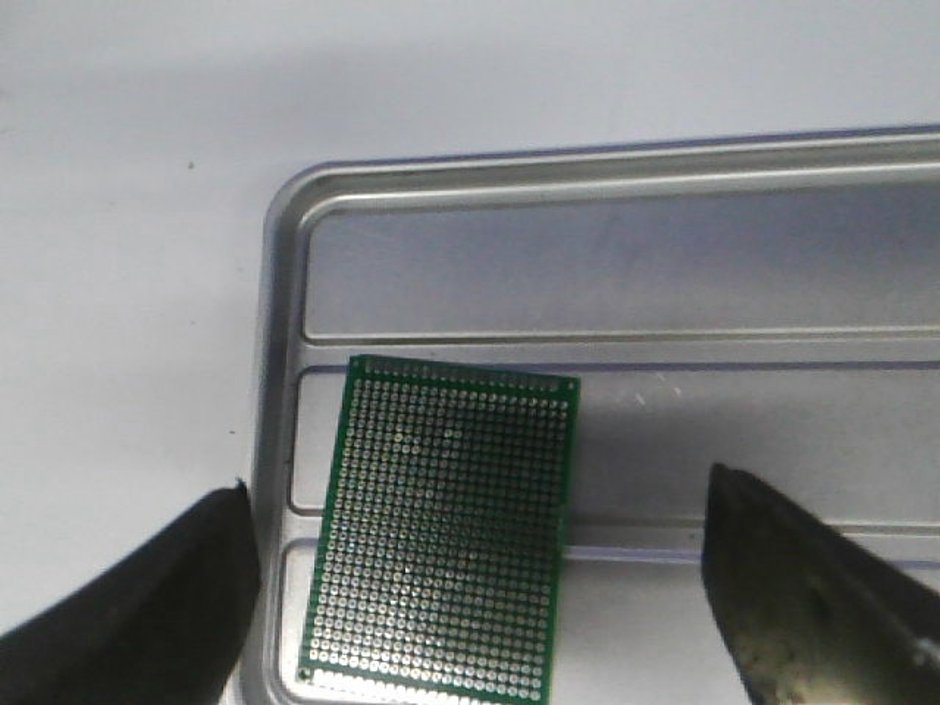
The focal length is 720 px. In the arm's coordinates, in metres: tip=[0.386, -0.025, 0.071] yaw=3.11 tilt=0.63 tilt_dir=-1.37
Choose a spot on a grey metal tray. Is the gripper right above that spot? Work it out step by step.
Grey metal tray: pixel (736, 294)
Spot straight below the gripper: (524, 530)
Offset right in the picture ≈ 0.054 m
Offset up in the picture ≈ 0.055 m
Picture right, in the arm's axes = (cos(yaw), sin(yaw)) = (cos(3.11), sin(3.11)) = (-1.000, 0.032)
Picture up, in the arm's axes = (-sin(yaw), cos(yaw)) = (-0.032, -1.000)
Move = offset right × picture right + offset up × picture up = 0.054 × (-1.000, 0.032) + 0.055 × (-0.032, -1.000) = (-0.056, -0.053) m
Target = tip + move = (0.386, -0.025) + (-0.056, -0.053) = (0.330, -0.078) m
Distance to move = √((-0.056)² + (-0.053)²) = 0.077 m
Lined up (within 0.02 m)? 0.077 ≥ 0.02, so no
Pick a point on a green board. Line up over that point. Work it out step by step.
Green board: pixel (435, 586)
Spot straight below the gripper: (524, 530)
Offset right in the picture ≈ -0.022 m
Offset up in the picture ≈ -0.013 m
Picture right, in the arm's axes = (cos(yaw), sin(yaw)) = (cos(3.11), sin(3.11)) = (-1.000, 0.032)
Picture up, in the arm's axes = (-sin(yaw), cos(yaw)) = (-0.032, -1.000)
Move = offset right × picture right + offset up × picture up = -0.022 × (-1.000, 0.032) + (-0.013) × (-0.032, -1.000) = (0.022, 0.012) m
Target = tip + move = (0.386, -0.025) + (0.022, 0.012) = (0.408, -0.013) m
Distance to move = √(0.022² + 0.012²) = 0.025 m
Already lined up (within 0.02 m)? 0.025 ≥ 0.02, so no
